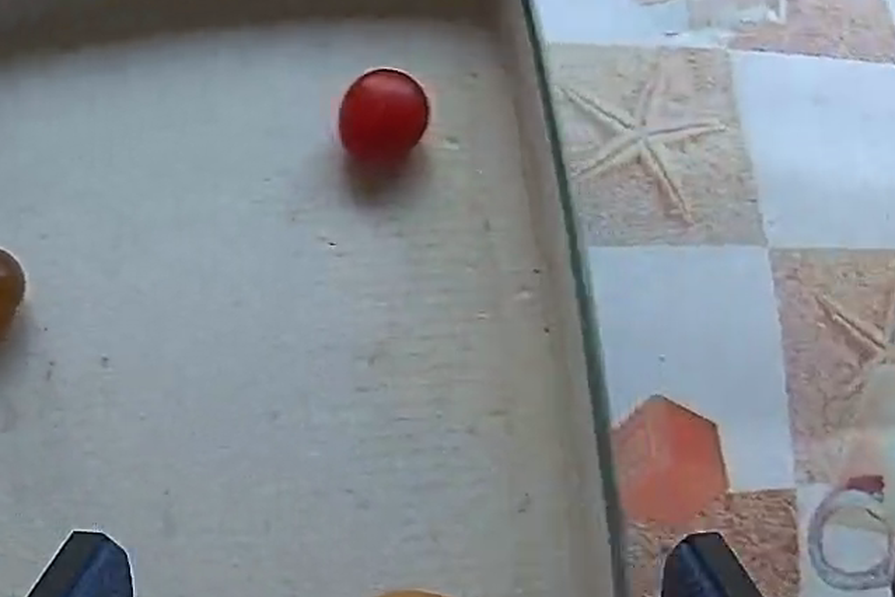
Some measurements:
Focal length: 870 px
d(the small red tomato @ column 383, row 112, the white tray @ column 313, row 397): 7.0 cm
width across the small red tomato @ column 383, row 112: 2.2 cm
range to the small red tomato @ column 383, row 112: 20.6 cm
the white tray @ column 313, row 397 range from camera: 20.1 cm
